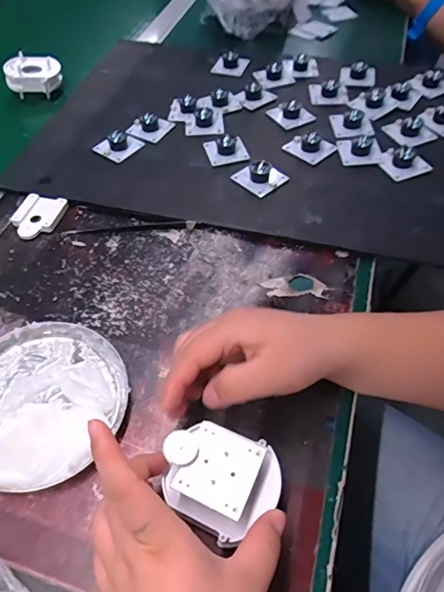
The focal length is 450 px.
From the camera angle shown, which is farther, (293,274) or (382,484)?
(382,484)

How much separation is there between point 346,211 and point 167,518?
320 millimetres

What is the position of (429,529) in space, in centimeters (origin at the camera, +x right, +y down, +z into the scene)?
(20.3, 22.9, 45.4)

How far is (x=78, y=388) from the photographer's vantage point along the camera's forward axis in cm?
32.9

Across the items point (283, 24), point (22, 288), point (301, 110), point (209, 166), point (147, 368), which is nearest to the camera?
point (147, 368)

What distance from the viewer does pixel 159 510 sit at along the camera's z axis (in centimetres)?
21.9

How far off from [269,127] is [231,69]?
0.480 ft

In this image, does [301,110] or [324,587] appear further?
[301,110]

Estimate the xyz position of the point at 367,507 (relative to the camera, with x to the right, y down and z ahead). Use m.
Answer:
(0.154, 0.226, 0.490)

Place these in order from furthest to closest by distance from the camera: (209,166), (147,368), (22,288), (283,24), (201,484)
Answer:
(283,24) > (209,166) > (22,288) > (147,368) > (201,484)

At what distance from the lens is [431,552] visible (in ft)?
1.416

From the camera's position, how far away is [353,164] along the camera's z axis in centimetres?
49.3

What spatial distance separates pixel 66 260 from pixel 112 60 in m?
0.383

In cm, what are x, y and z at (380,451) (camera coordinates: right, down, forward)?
(17.8, 17.6, 52.1)

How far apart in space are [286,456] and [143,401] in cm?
10.9

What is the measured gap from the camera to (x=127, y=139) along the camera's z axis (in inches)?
20.43

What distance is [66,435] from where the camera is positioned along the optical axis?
0.294 meters

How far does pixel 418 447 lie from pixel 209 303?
0.309 metres

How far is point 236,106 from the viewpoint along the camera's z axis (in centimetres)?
56.2

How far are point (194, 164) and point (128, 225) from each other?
0.109 metres

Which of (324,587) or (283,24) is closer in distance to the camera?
(324,587)

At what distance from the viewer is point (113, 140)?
0.500 meters

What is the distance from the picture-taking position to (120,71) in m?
0.635
